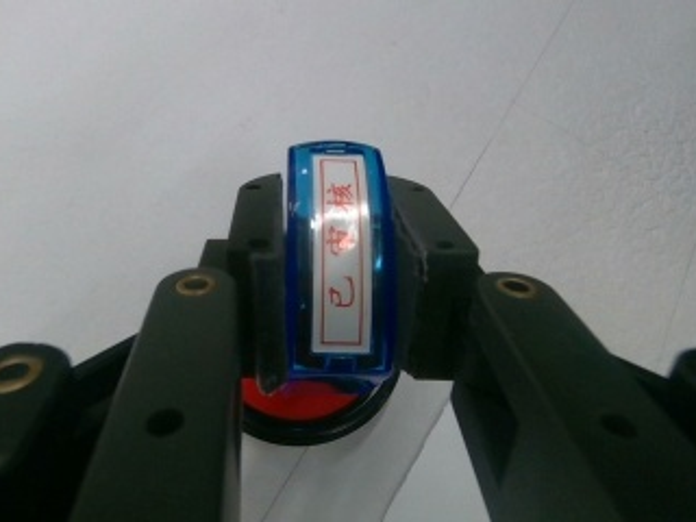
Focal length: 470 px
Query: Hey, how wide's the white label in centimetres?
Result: 1.2 cm.
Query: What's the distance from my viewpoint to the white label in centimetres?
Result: 9.7 cm.
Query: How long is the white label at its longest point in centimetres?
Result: 4.3 cm.
